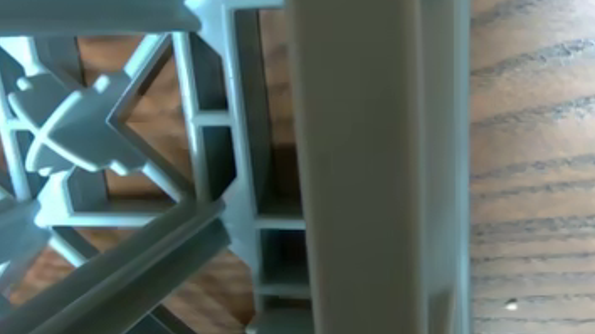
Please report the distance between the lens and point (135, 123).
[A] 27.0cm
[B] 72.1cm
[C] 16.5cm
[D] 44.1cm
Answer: C
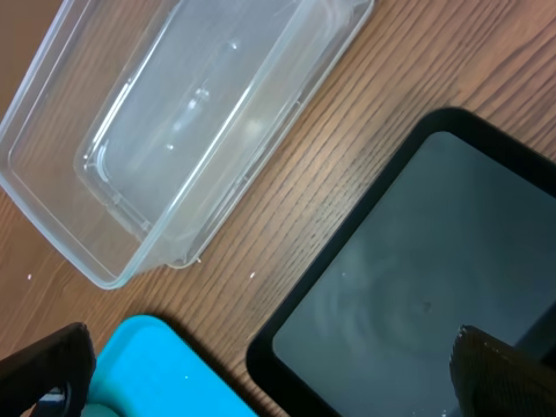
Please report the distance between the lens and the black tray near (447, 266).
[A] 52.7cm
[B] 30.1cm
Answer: B
